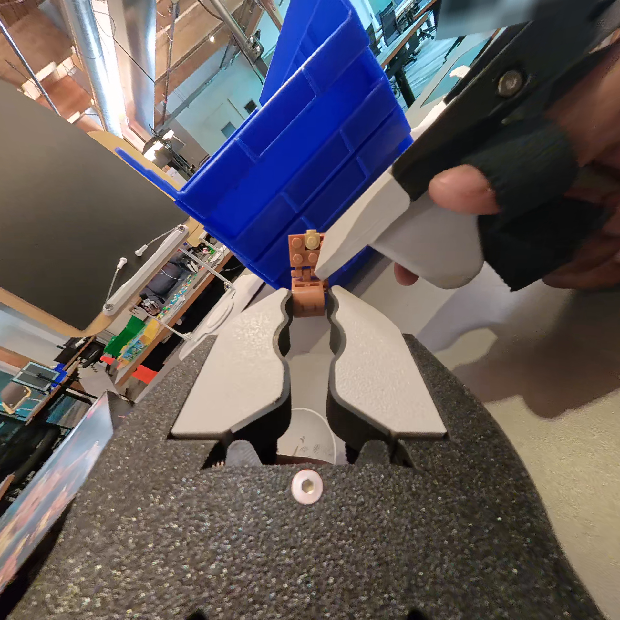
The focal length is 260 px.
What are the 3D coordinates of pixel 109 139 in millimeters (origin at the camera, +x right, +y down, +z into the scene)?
(-370, -316, 481)

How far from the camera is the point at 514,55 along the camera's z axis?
7.1 centimetres

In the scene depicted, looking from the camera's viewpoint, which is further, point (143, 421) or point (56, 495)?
point (56, 495)

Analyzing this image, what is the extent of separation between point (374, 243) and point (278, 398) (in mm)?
75

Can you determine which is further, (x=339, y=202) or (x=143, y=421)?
(x=339, y=202)

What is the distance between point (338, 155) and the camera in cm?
23.5

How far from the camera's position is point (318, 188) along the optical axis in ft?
0.778

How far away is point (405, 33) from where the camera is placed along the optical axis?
219.0cm

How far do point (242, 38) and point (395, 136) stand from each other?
60.9 cm

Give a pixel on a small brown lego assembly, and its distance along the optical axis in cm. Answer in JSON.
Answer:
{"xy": [307, 295], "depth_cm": 12.9}

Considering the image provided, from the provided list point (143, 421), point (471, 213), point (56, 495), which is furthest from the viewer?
point (56, 495)

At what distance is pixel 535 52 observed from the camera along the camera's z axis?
0.231 ft

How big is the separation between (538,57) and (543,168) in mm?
29

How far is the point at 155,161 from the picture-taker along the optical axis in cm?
144.8

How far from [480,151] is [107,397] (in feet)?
1.827

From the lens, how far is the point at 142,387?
136.06 inches

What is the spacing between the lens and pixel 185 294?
1.735 metres

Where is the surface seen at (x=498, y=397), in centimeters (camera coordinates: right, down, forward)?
(10.3, 4.8, 14.2)
